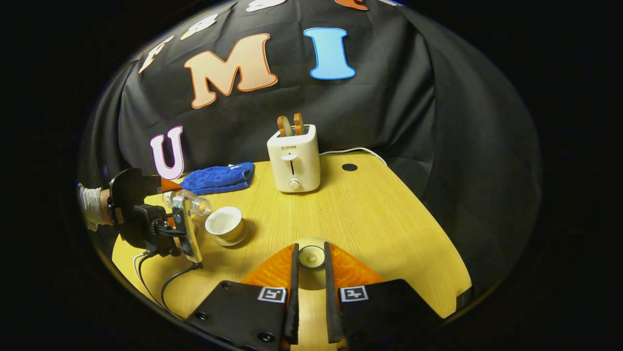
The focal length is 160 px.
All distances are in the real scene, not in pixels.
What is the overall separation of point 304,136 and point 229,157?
1.511ft

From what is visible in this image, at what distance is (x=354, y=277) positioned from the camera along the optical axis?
0.083m

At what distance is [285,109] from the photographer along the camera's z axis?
543 millimetres

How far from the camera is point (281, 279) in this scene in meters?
0.083

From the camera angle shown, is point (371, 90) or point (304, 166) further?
point (371, 90)

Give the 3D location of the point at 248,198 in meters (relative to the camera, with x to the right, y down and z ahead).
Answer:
(-0.190, 0.061, 0.438)

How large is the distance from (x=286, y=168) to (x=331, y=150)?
0.300 m

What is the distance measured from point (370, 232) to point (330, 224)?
3.42 inches

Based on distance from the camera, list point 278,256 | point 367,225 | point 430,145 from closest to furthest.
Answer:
1. point 278,256
2. point 367,225
3. point 430,145

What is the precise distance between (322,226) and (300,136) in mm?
252

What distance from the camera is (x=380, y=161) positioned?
0.563 meters

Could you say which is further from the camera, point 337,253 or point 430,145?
point 430,145

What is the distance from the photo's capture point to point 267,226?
0.328 m

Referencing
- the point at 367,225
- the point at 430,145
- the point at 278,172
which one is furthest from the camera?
the point at 430,145

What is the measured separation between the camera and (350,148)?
2.023 ft

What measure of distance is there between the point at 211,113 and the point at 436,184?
107.5 centimetres

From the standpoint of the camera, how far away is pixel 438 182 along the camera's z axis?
559mm

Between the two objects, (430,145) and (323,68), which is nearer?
(323,68)

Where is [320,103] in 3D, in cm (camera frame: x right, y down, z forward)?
(3.2, -32.7, 52.2)

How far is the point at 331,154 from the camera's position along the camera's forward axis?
2.142 ft

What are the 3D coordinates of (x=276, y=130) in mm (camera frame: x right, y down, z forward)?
(-148, -228, 594)

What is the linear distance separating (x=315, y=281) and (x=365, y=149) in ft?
1.957

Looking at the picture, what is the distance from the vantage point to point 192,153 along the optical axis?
610 millimetres
